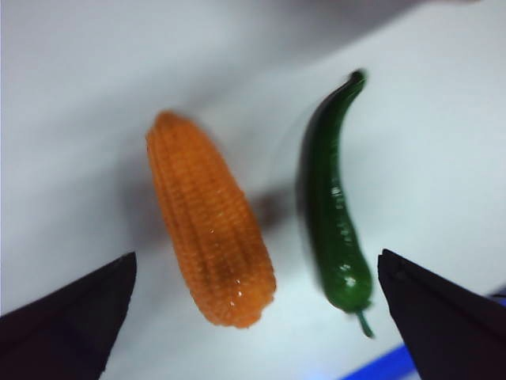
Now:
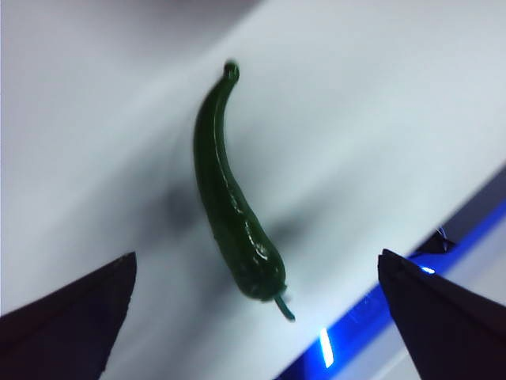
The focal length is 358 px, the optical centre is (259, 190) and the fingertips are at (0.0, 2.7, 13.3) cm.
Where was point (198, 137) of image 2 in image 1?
[317, 136]
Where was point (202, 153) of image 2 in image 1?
[319, 154]
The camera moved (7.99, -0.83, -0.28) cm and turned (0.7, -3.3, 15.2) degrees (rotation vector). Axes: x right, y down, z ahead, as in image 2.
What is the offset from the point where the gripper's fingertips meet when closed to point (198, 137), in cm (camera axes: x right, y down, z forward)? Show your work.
Match in image 1: (317, 136)
Lens distortion: small
Corrected for the turn = (317, 136) rotated by (-0.7, 3.3, -15.2) degrees = (322, 124)
Disparity in x = 322 - 198 = 124 px
Pixels from centre = 322 - 259 = 63 px
Depth = (focal length * move right - pixels from centre * move ahead) / disparity = (358 * 7.99 - 63 * (-0.28)) / 124 = (2860.42 - (-17.64)) / 124 = 2878.06 / 124 = 23.2 cm
Right of the camera = (x - centre x) * depth / focal length = (198 - 259) * 23.2 / 358 = -4.0 cm
Down from the camera = (y - centre y) * depth / focal length = (137 - 190) * 23.2 / 358 = -3.4 cm
Offset = (right, down, depth) - fingertips = (-4.0, -3.4, 23.2) - (0.0, 2.7, 13.3) = (-4.0, -6.1, 9.9) cm
Between the fingers? no
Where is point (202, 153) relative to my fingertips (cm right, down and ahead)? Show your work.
Match in image 1: (319, 154)
Lens distortion: small
Corrected for the turn = (319, 154) rotated by (-0.7, 3.3, -15.2) degrees = (329, 141)
Disparity in x = 329 - 202 = 127 px
Pixels from centre = 329 - 259 = 70 px
Depth = (focal length * move right - pixels from centre * move ahead) / disparity = (358 * 7.99 - 70 * (-0.28)) / 127 = (2860.42 - (-19.6)) / 127 = 2880.02 / 127 = 22.7 cm
Right of the camera = (x - centre x) * depth / focal length = (202 - 259) * 22.7 / 358 = -3.6 cm
Down from the camera = (y - centre y) * depth / focal length = (153 - 190) * 22.7 / 358 = -2.3 cm
Offset = (right, down, depth) - fingertips = (-3.6, -2.3, 22.7) - (0.0, 2.7, 13.3) = (-3.6, -5.0, 9.4) cm
Between the fingers? no
